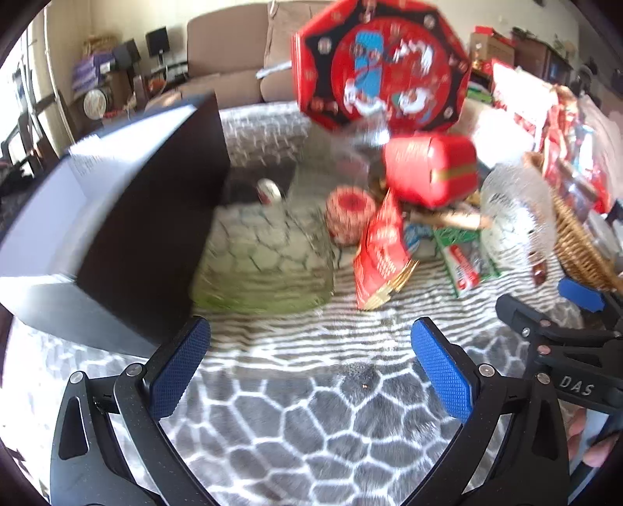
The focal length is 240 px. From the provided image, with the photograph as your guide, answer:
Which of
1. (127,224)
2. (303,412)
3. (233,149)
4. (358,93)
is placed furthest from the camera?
(233,149)

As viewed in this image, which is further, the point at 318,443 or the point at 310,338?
the point at 310,338

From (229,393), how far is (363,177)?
220mm

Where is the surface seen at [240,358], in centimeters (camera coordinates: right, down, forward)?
(-5.0, 7.8, 15.7)

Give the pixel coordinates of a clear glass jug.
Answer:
[514,212]

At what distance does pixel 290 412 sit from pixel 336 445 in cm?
3.8

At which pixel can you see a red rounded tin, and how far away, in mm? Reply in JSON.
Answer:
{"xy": [432, 169], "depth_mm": 168}

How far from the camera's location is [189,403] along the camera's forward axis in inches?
5.16

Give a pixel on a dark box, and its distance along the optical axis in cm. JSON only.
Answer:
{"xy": [156, 218], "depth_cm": 13.8}

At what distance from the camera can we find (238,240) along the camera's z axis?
229 millimetres

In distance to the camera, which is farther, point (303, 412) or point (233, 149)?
point (233, 149)

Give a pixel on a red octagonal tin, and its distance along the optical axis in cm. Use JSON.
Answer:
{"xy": [384, 64], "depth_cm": 22.4}

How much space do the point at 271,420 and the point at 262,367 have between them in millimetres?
40

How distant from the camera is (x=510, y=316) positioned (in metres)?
0.106

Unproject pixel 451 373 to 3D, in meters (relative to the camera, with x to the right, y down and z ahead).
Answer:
(0.051, 0.044, 0.068)

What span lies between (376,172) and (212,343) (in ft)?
0.745

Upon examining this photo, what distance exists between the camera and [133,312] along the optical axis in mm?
106

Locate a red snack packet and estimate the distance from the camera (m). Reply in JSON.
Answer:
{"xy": [380, 253], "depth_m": 0.153}

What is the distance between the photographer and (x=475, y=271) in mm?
182

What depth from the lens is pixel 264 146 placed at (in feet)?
1.190

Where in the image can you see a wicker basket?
(576, 241)

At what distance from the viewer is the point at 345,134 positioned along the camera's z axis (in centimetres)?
25.7

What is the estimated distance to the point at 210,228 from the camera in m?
0.241
